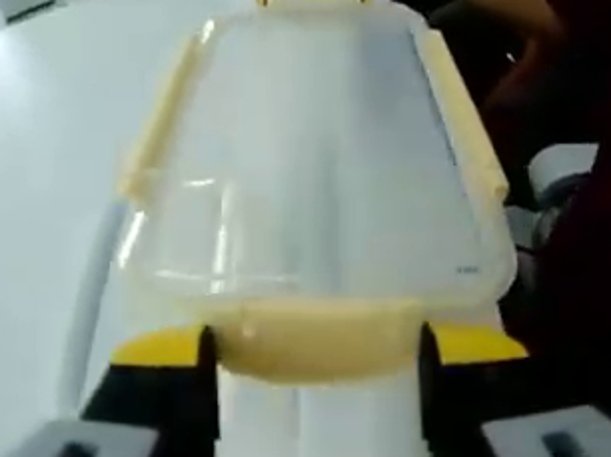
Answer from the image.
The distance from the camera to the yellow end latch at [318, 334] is 120 mm.
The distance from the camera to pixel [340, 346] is 120 mm.
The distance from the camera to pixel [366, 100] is 201 mm.
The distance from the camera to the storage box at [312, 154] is 182 mm.
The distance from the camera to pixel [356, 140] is 186 mm.
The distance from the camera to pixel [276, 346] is 121 mm.
